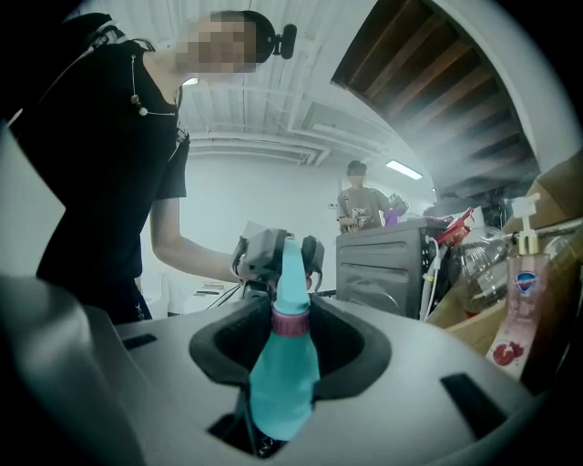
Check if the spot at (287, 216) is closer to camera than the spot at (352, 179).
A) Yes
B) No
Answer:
B
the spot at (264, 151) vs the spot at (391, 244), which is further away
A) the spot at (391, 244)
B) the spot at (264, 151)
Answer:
B
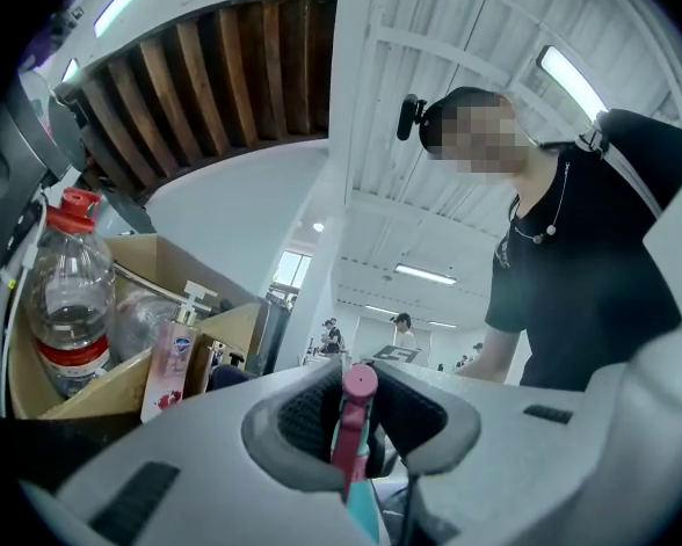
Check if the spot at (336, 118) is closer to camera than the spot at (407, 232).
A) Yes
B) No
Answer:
A
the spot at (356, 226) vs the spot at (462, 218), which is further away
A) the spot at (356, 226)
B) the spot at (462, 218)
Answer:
A
